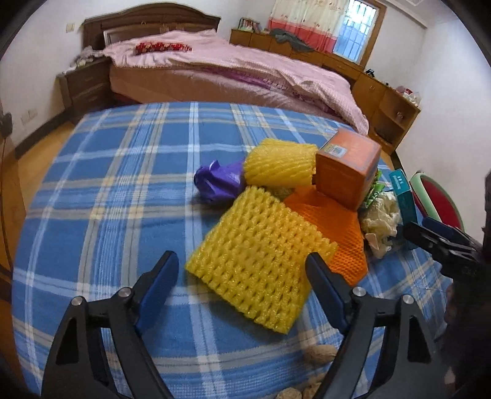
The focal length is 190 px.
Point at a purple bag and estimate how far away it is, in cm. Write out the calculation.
Position in the image: (220, 184)
Edges: (195, 184), (244, 179)
Span in pixels = sqrt((244 - 195)^2 + (184 - 179)^2) = 49 px
True span ≈ 3.8 cm
Distance from the camera = focal length * true span / span in pixels = 190 * 3.8 / 49 = 14.7 cm
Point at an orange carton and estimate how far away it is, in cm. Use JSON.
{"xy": [346, 162], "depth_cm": 11.8}
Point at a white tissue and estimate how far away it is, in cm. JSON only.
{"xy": [380, 219], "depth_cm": 13.8}
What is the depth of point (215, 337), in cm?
9.2
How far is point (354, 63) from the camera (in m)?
2.154
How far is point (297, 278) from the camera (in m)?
0.107
